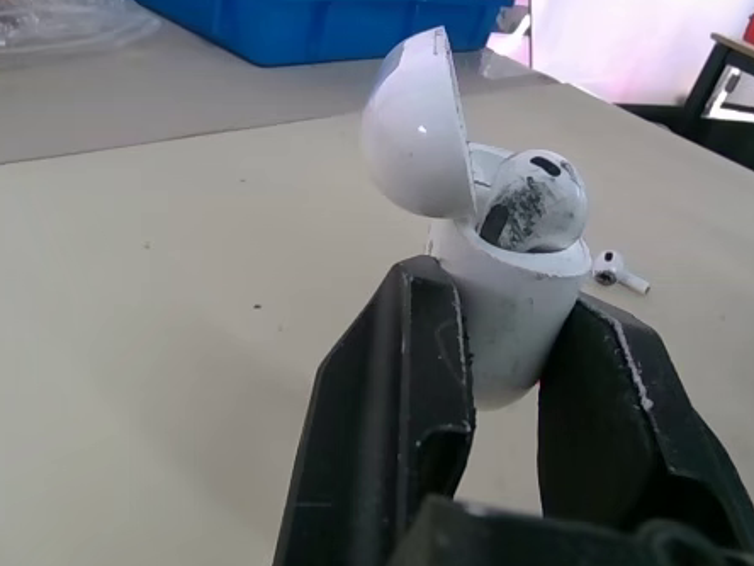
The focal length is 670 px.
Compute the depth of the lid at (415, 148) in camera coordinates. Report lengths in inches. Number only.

2.8

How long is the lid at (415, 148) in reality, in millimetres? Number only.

21

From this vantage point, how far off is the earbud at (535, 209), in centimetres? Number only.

7.9

